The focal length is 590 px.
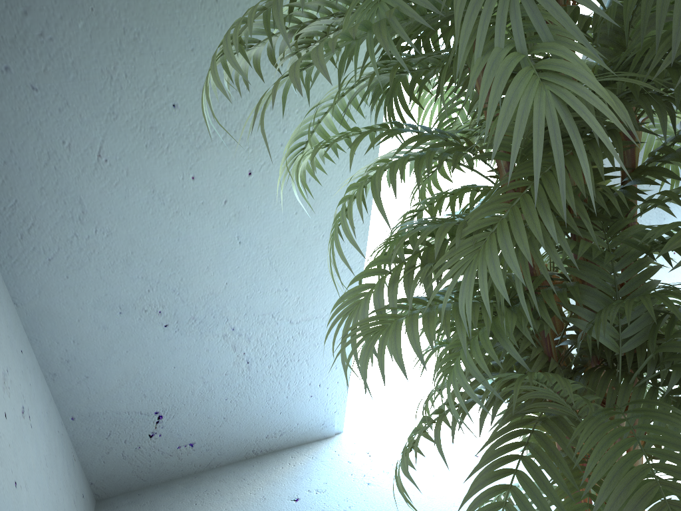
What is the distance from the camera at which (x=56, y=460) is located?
6.25 feet

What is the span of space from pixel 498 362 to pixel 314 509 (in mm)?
1638

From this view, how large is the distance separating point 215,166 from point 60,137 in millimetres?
396

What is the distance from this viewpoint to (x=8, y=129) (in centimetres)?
140

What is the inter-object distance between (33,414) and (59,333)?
0.84 ft

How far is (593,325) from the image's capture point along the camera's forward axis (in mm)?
829

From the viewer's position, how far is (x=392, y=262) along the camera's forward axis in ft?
2.57

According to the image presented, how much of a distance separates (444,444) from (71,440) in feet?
4.93

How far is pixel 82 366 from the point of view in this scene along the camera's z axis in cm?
198

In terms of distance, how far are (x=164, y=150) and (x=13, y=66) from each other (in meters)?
0.39

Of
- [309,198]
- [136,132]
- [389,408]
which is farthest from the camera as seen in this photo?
[389,408]

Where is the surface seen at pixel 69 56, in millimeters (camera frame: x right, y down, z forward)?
(-618, -453, 1346)

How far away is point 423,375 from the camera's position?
3310mm

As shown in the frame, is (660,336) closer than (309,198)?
Yes

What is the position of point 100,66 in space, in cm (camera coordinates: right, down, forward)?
(-56, -44, 138)

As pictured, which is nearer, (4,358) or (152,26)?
(152,26)

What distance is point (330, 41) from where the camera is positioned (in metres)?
0.67

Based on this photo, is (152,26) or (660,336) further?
(152,26)

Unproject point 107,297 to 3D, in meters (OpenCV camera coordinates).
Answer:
(-0.72, 0.13, 1.83)

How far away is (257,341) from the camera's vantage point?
7.22ft

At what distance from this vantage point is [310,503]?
2229 millimetres

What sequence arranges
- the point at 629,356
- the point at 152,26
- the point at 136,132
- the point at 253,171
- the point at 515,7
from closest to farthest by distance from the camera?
the point at 515,7 < the point at 629,356 < the point at 152,26 < the point at 136,132 < the point at 253,171

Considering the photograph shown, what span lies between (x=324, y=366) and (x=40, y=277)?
3.80 ft
